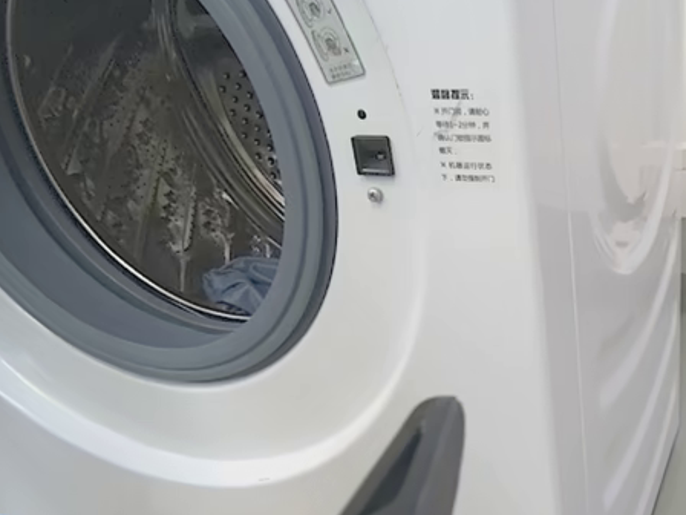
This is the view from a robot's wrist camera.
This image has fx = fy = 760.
How far back from the lens is pixel (x=86, y=364)? Approximately 61.9 centimetres.
Checking: how far is pixel (x=5, y=59) from my camera right now? I'd estimate 63.1 centimetres.
What's the distance from my viewpoint to pixel (x=564, y=399)? Somewhere near 41.7 centimetres.
Which one is closer up, pixel (x=320, y=258) or pixel (x=158, y=114)? Pixel (x=320, y=258) is in front.
Give me the direct distance from pixel (x=320, y=258) to pixel (x=25, y=232). They're about 27.3 centimetres apart.
Give the 3D distance separating pixel (x=564, y=399) and pixel (x=5, y=59). About 47.0 centimetres, straight-line.
Checking: how far is pixel (x=25, y=232) from my camera right now? 63.7 centimetres.
